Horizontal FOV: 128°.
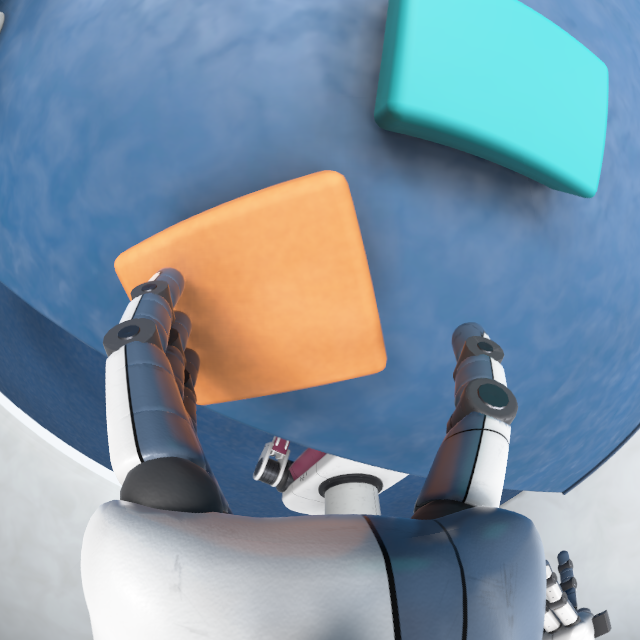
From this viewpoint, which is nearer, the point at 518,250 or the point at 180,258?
the point at 180,258

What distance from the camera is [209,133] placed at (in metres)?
0.171

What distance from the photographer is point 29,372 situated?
4.430 feet

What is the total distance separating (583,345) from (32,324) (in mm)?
2312

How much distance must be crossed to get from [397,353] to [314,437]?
0.516ft

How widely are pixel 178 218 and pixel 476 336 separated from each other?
0.226 m

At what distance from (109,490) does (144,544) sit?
135.84 inches

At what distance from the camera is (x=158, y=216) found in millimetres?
202

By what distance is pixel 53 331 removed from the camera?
3.781 feet

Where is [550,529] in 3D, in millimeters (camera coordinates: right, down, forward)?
(2342, 2128, 1649)

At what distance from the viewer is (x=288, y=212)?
4.76 inches

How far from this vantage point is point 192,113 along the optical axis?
6.37 inches

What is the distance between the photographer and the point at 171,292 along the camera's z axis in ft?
0.346

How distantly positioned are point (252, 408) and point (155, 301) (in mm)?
250

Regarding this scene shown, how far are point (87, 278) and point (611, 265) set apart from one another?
60.0 centimetres

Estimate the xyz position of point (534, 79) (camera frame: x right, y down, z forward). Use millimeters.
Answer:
(134, -150, 95)

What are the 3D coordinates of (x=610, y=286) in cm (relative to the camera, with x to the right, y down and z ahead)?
(37.1, -4.3, 22.7)

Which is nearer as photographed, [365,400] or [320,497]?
[365,400]

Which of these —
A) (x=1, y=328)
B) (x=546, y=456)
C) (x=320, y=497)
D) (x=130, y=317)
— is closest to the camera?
(x=130, y=317)

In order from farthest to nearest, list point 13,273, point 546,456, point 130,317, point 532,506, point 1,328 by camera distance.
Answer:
point 532,506, point 1,328, point 546,456, point 13,273, point 130,317

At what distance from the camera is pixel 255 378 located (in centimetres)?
17.0

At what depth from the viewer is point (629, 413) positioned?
39.3 centimetres
